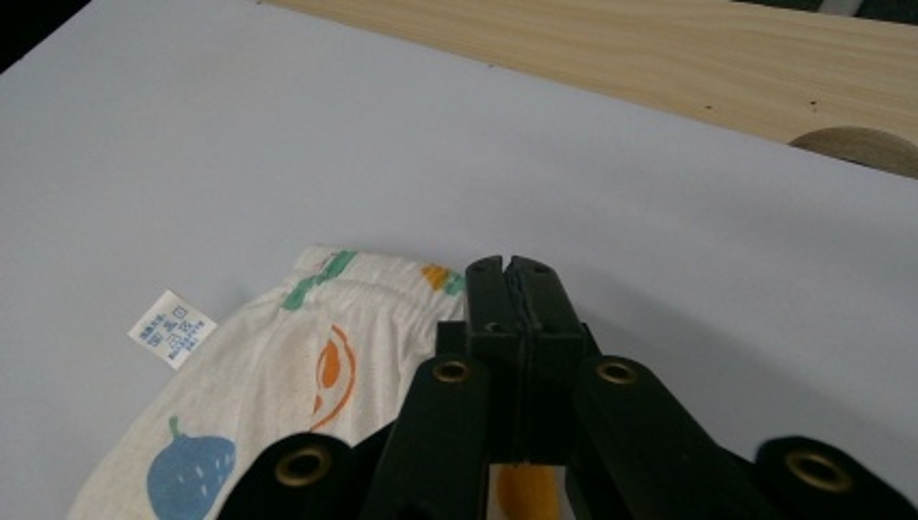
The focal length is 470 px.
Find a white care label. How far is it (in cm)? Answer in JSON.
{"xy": [172, 328], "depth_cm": 19.2}
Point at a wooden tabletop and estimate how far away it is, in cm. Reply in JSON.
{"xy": [650, 55], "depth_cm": 23.0}
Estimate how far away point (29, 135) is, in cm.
32.0
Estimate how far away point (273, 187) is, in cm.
22.2
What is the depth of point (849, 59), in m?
0.193
